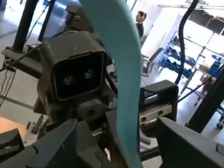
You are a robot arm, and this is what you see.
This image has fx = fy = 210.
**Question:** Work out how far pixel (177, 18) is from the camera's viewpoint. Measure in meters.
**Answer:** Around 5.060 meters

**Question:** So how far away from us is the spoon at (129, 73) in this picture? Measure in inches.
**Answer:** Around 3.5 inches

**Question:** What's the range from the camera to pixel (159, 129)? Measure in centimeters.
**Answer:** Around 10.4 centimeters

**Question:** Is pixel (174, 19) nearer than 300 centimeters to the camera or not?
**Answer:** Nope

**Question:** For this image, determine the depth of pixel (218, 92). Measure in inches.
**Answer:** Around 22.3 inches

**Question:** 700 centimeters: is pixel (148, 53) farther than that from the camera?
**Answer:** Nope

